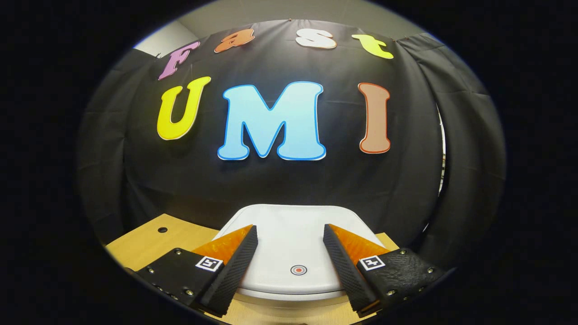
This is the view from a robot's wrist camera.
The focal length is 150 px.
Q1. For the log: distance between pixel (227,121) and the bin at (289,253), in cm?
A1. Just about 44.2 cm.

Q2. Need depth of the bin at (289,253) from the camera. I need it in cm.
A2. Estimated at 13.2 cm.

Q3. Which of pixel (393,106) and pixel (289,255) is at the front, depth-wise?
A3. Pixel (289,255) sits closer.

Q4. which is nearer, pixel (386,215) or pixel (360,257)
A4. It looks like pixel (360,257) is nearer.

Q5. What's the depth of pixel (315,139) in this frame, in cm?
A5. Looks like 40.3 cm.

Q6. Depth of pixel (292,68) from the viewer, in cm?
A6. I'd estimate 39.1 cm.

